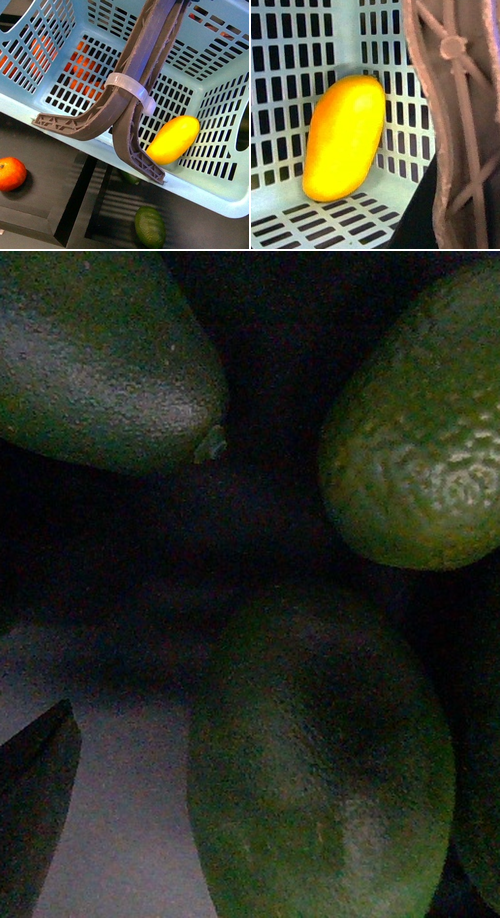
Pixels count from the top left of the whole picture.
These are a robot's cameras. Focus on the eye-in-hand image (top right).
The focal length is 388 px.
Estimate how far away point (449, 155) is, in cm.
7.0
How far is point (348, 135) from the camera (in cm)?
32.0
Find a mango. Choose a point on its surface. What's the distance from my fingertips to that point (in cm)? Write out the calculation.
Where the fingertips would meet: at (460, 167), depth ≈ 10.2 cm
Mango: at (344, 138), depth ≈ 32.0 cm
Ahead = object depth - fingertip depth = 32.0 - 10.2 = 21.8 cm
Right of the fingertips ≈ -7.6 cm
Down from the fingertips ≈ 2.2 cm
Distance = √(ahead² + right² + down²) = √(21.8² + (-7.6)² + 2.2²) = 23.2 cm
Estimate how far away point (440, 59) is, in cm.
7.3
